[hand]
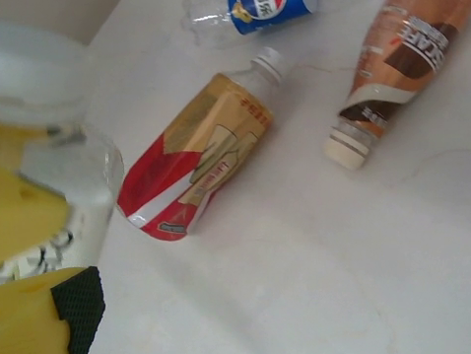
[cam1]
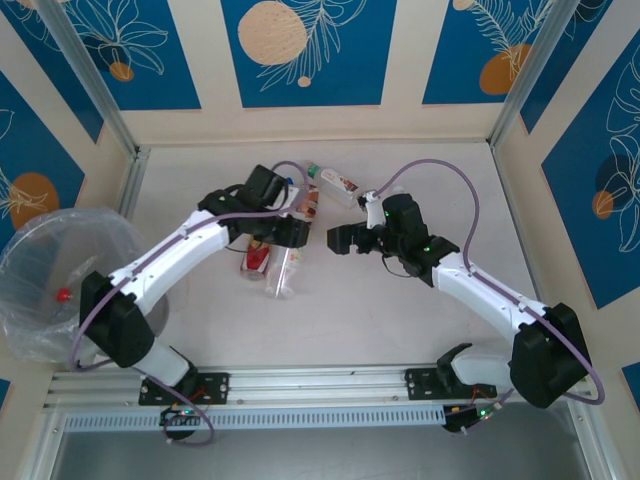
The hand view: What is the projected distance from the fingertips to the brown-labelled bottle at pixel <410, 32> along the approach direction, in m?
0.201 metres
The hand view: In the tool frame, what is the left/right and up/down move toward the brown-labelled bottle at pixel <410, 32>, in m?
right: 0.082 metres and up: 0.026 metres
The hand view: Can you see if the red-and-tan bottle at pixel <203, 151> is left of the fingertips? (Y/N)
Y
